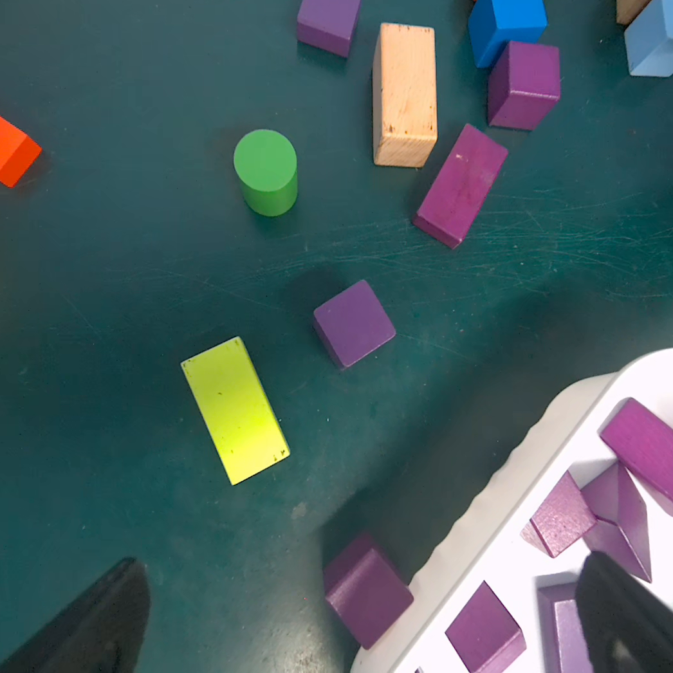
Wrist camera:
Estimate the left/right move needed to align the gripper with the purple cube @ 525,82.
right 8.7 centimeters
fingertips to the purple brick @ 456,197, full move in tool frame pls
right 5.1 centimeters, then up 3.8 centimeters, then forward 17.1 centimeters
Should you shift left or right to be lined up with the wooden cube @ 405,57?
right
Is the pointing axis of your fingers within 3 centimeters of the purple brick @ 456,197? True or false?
false
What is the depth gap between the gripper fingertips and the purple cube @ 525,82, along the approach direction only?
19.3 centimeters
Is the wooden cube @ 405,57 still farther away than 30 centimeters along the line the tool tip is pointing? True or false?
false
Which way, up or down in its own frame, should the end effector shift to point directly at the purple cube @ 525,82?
up
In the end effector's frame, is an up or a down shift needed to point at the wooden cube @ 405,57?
up
